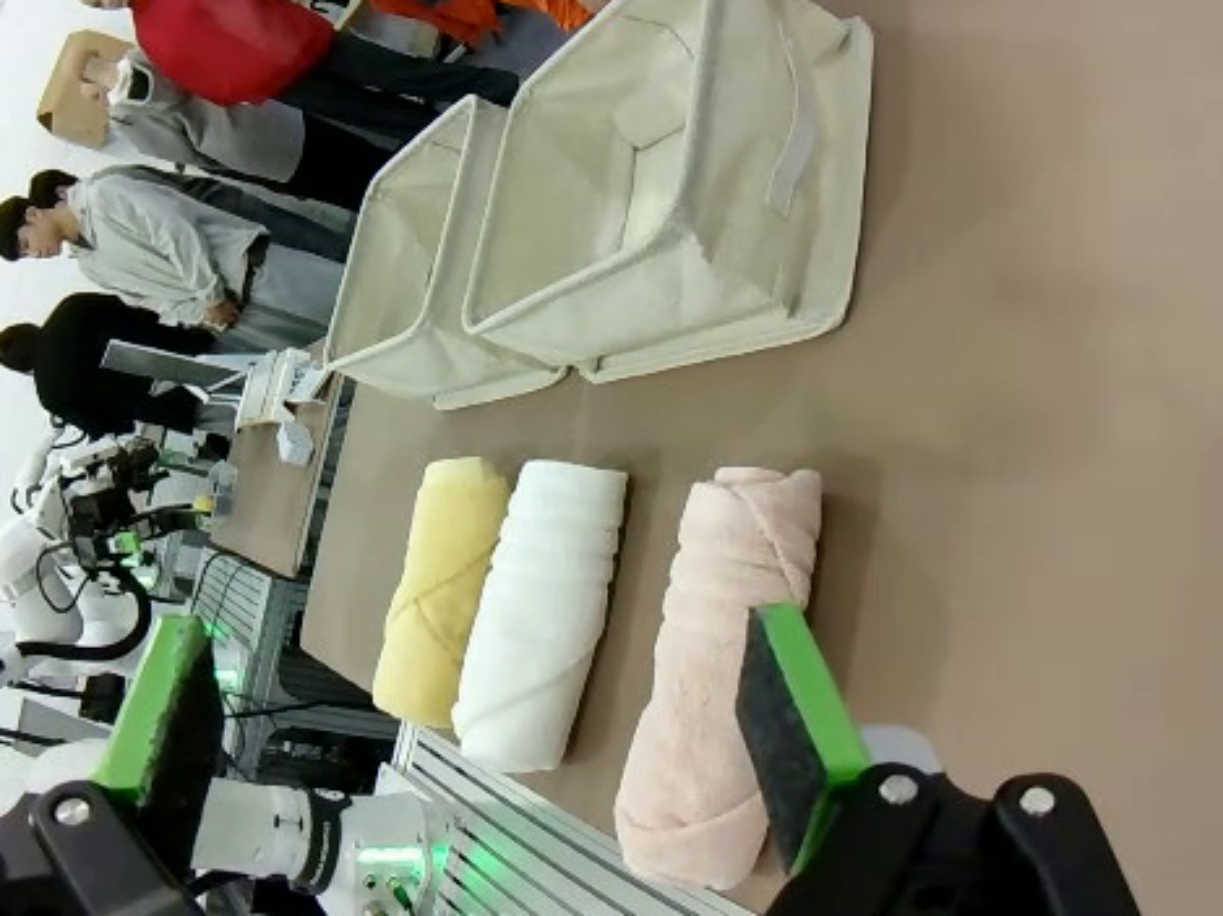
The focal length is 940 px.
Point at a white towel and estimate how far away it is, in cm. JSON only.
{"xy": [538, 622], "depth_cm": 60.1}
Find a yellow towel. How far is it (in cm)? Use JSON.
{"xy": [457, 504], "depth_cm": 76.9}
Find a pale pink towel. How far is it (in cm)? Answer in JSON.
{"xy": [689, 805], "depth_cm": 41.5}
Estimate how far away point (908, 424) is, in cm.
45.2
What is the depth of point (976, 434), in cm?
41.0
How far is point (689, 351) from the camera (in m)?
0.61
